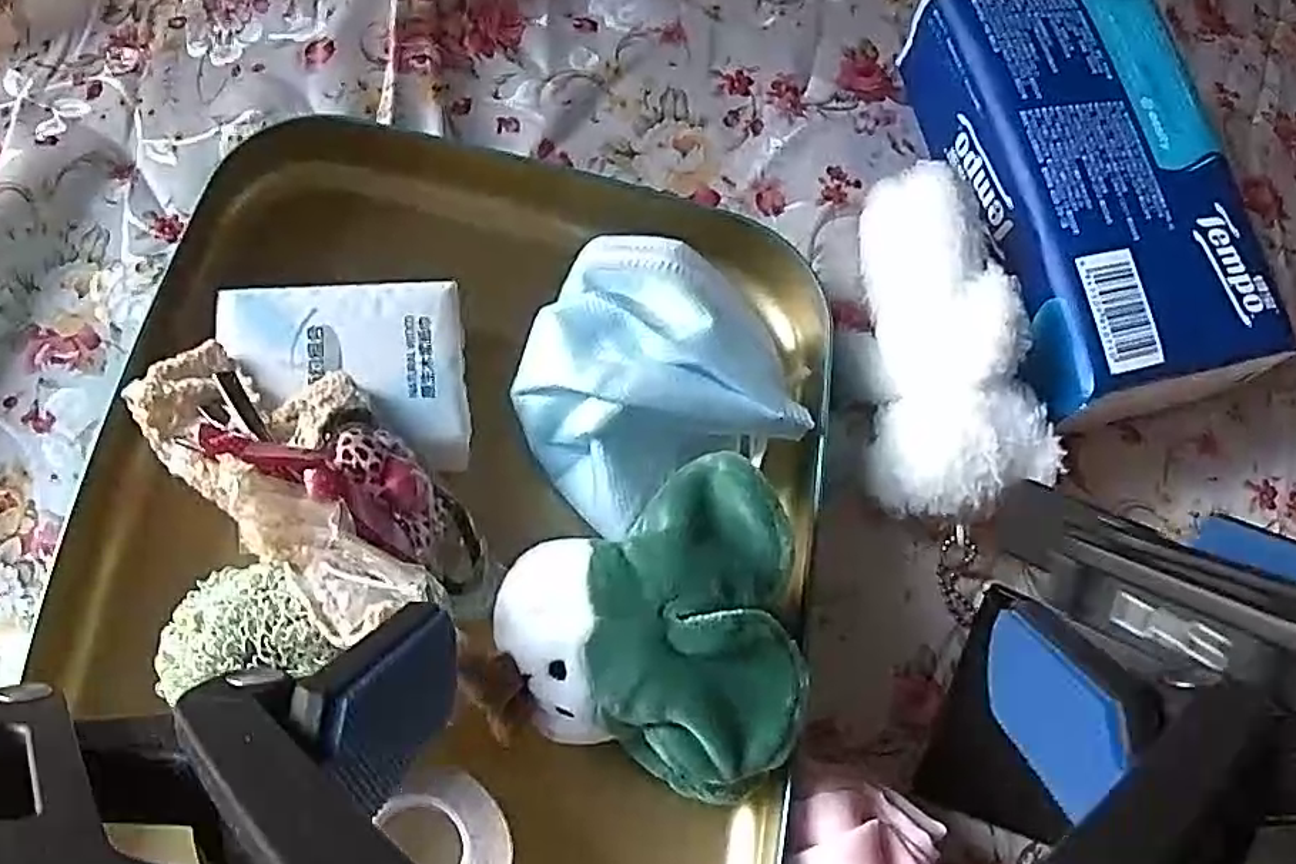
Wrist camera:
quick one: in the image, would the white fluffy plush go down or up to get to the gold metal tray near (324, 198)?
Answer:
Up.
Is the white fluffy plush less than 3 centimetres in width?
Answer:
No.
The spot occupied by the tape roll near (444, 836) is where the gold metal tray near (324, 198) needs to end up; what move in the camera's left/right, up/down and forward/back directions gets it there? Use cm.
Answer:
Right 6.3 centimetres, down 17.5 centimetres, back 8.8 centimetres.
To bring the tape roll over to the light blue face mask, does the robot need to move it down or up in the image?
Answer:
Up.
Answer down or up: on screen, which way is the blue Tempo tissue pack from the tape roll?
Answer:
Up.
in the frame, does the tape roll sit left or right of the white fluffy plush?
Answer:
Left.
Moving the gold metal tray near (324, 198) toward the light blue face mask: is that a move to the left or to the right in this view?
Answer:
Right.
